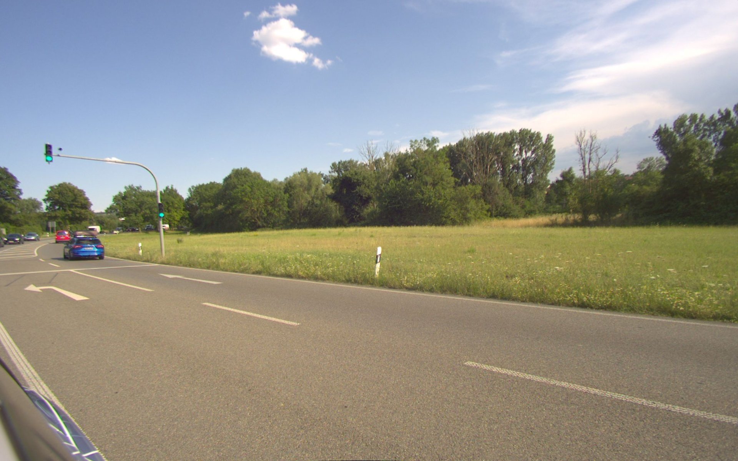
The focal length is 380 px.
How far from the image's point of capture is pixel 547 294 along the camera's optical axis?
7970 mm

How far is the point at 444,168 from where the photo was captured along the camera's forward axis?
56.6m

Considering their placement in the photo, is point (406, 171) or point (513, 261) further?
point (406, 171)

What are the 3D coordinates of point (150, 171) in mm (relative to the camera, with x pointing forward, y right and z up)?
(22402, -12461, 3276)

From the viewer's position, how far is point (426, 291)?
9.13 meters

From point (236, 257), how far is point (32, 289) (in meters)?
7.67

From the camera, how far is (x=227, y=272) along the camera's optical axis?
14984mm

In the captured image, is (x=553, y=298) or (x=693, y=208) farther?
(x=693, y=208)

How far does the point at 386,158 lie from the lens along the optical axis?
225 feet

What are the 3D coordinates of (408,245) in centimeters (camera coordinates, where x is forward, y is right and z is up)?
(1775, 206, -74)

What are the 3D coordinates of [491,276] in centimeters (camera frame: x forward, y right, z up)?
(957, 321, -113)

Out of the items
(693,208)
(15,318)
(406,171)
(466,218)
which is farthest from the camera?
(406,171)

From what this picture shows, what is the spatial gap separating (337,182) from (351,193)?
3764 millimetres

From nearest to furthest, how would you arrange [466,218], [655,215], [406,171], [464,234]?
1. [464,234]
2. [655,215]
3. [466,218]
4. [406,171]

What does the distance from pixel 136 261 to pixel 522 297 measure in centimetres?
2294

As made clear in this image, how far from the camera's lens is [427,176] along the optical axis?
5556 cm

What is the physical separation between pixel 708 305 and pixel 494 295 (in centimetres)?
343

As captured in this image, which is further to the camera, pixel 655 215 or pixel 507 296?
pixel 655 215

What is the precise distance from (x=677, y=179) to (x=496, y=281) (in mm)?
35569

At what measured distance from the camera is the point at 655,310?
21.0 feet

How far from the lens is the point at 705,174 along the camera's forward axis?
105 ft

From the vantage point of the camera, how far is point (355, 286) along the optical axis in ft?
33.5

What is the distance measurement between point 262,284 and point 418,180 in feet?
163
